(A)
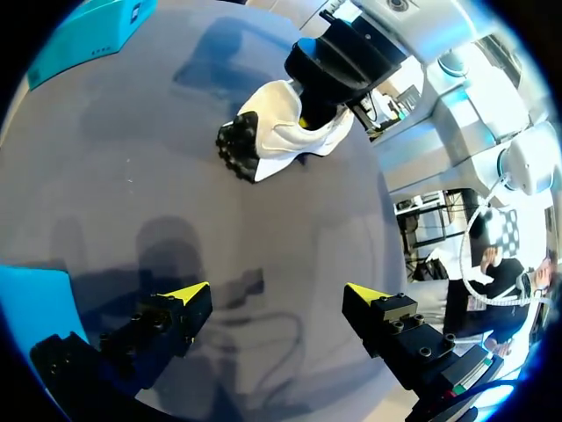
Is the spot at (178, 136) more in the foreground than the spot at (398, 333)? No
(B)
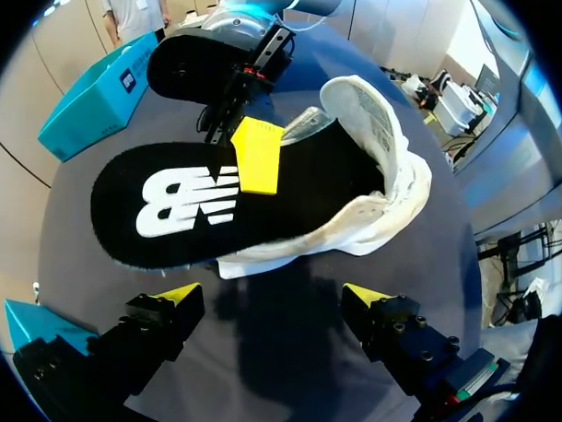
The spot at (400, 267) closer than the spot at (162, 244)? No
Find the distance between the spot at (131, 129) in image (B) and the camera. 289 mm
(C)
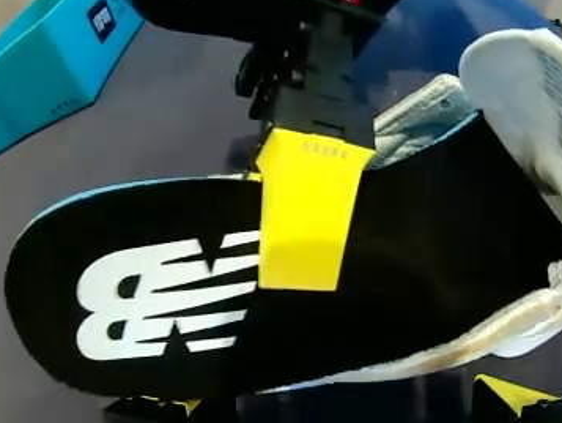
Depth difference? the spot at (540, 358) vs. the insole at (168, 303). 70 mm
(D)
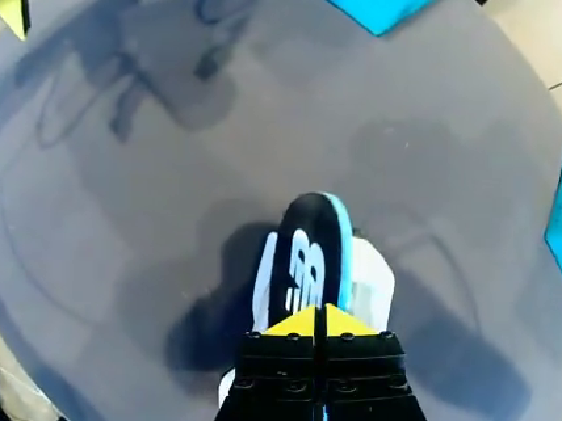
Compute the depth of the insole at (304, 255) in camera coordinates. 131 mm
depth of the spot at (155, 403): 218 mm
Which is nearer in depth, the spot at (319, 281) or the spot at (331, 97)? The spot at (319, 281)
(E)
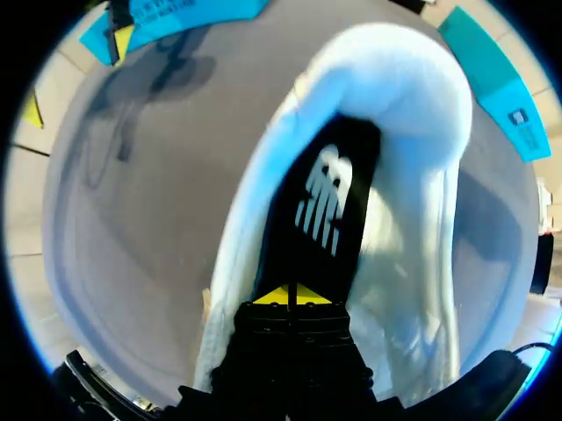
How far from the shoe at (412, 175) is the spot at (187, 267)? 212 mm
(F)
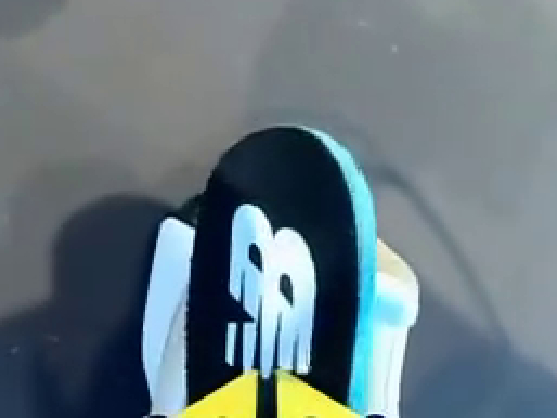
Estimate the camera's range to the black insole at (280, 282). 108 mm
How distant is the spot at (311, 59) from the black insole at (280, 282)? 175 mm
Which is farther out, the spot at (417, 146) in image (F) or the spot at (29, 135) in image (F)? The spot at (417, 146) in image (F)
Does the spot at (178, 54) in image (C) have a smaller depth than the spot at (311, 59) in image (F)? No
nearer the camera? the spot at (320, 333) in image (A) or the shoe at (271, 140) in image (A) The shoe at (271, 140) in image (A)
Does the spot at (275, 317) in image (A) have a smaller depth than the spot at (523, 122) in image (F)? Yes
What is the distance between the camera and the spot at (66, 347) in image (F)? 195 mm
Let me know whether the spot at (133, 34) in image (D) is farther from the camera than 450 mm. No
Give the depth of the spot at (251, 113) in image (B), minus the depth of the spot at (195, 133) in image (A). -113 mm
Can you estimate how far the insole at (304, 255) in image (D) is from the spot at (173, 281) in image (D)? 158 mm
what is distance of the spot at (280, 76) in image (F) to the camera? 241 mm
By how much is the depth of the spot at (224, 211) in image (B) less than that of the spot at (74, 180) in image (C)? 211 mm
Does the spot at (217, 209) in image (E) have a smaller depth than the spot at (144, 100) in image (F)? Yes
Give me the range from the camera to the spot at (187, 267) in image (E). 131 mm
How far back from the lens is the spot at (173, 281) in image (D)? 236 mm
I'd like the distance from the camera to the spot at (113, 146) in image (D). 240 mm
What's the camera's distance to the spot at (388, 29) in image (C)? 330 mm
